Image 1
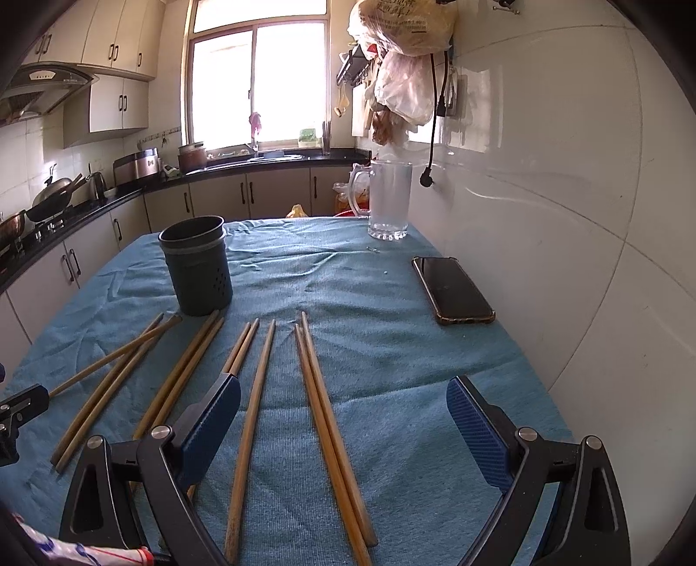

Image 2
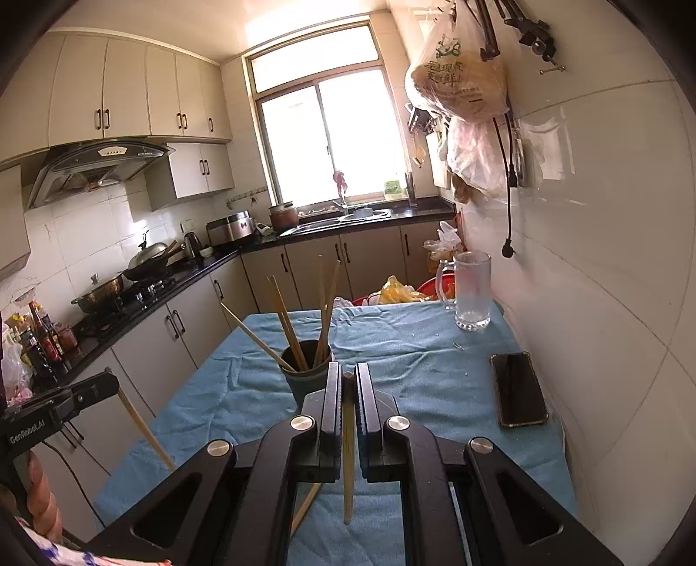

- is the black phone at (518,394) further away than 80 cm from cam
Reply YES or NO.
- NO
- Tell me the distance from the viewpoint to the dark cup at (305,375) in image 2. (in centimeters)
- The distance from the camera to the dark cup at (305,375) in image 2 comes out to 35.8 cm.
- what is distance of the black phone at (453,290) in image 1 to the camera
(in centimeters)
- Measured from the camera, the black phone at (453,290) in image 1 is 33.7 cm away.
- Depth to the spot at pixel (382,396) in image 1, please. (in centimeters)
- The spot at pixel (382,396) in image 1 sits 21.1 cm from the camera.
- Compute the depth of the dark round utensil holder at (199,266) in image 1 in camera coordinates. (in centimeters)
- The dark round utensil holder at (199,266) in image 1 has a depth from the camera of 26.1 cm.
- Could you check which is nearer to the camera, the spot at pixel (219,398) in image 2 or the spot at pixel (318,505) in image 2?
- Of the two, the spot at pixel (219,398) in image 2 and the spot at pixel (318,505) in image 2, the one nearest the camera is the spot at pixel (318,505) in image 2.
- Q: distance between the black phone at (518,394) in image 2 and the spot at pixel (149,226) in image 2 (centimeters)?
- The 3D distance between the black phone at (518,394) in image 2 and the spot at pixel (149,226) in image 2 comes to 214.4 cm.
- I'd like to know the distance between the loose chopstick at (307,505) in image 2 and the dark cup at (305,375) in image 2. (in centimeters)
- In the real scene, the loose chopstick at (307,505) in image 2 and the dark cup at (305,375) in image 2 are separated by 18.1 cm, point to point.
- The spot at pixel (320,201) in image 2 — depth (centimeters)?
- The depth of the spot at pixel (320,201) in image 2 is 216.6 cm.
